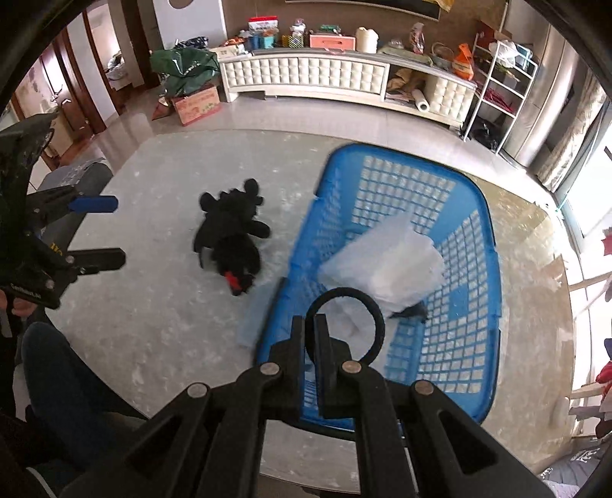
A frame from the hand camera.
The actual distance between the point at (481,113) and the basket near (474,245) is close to 181 cm.
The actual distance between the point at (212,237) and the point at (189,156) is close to 29 cm.
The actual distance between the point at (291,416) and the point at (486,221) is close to 24 cm.
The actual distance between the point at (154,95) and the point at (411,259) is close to 322 cm.
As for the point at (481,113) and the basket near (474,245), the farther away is the point at (481,113).
